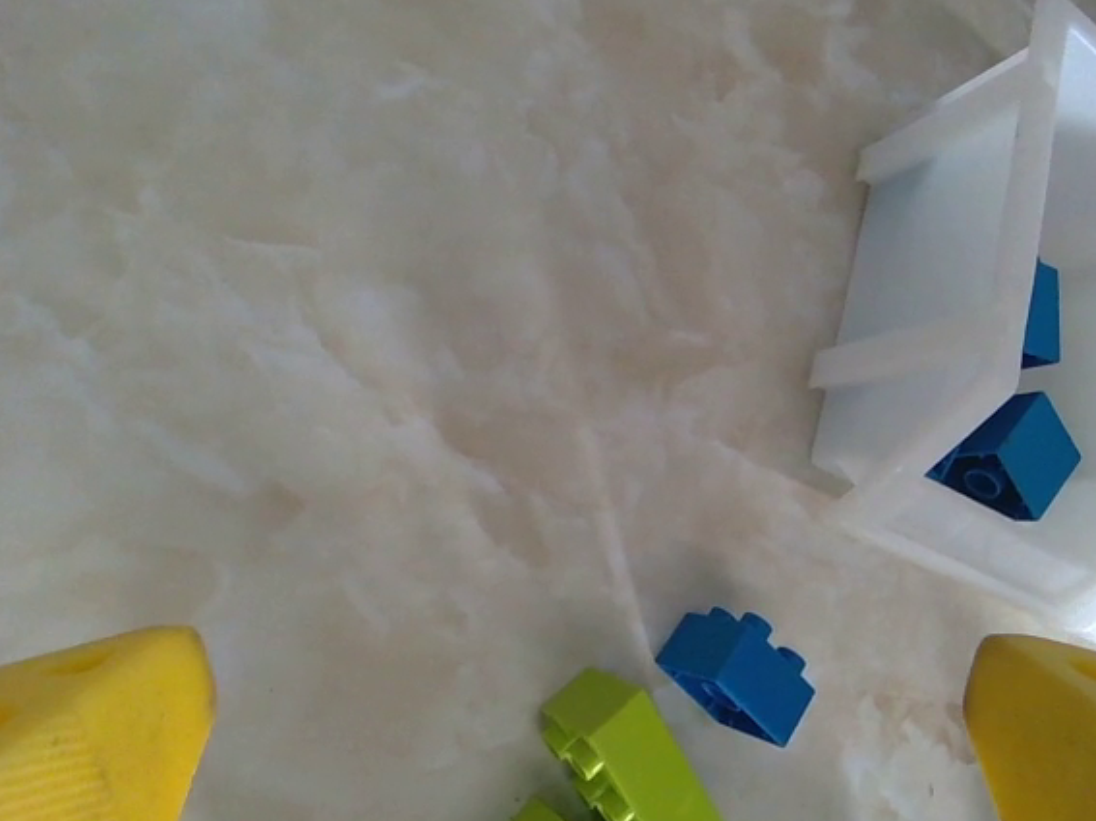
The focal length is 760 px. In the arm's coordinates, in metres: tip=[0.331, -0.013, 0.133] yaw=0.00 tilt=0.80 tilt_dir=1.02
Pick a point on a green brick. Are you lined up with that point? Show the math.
Green brick: at (605, 729)
Spot straight below the gripper: (369, 604)
Error right in the picture ~ 0.053 m
Error up in the picture ~ -0.029 m
Picture right, in the arm's axes = (cos(yaw), sin(yaw)) = (cos(0.00), sin(0.00)) = (1.000, 0.000)
Picture up, in the arm's axes = (-sin(yaw), cos(yaw)) = (0.000, 1.000)
Move = error right * picture right + error up * picture up = 0.053 * (1.000, 0.000) + (-0.029) * (0.000, 1.000) = (0.053, -0.029) m
Goal = tip + move = (0.331, -0.013) + (0.053, -0.029) = (0.384, -0.042) m
Distance to move = sqrt(0.053**2 + (-0.029)**2) = 0.060 m
Lined up (within 0.02 m)? 0.060 >= 0.02, so no
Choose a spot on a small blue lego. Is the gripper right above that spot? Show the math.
Small blue lego: at (1040, 352)
Spot straight below the gripper: (369, 604)
Error right in the picture ~ 0.234 m
Error up in the picture ~ 0.087 m
Picture right, in the arm's axes = (cos(yaw), sin(yaw)) = (cos(0.00), sin(0.00)) = (1.000, 0.000)
Picture up, in the arm's axes = (-sin(yaw), cos(yaw)) = (0.000, 1.000)
Move = error right * picture right + error up * picture up = 0.234 * (1.000, 0.000) + 0.087 * (0.000, 1.000) = (0.234, 0.087) m
Goal = tip + move = (0.331, -0.013) + (0.234, 0.087) = (0.565, 0.074) m
Distance to move = sqrt(0.234**2 + 0.087**2) = 0.250 m
Lined up (within 0.02 m)? 0.250 >= 0.02, so no
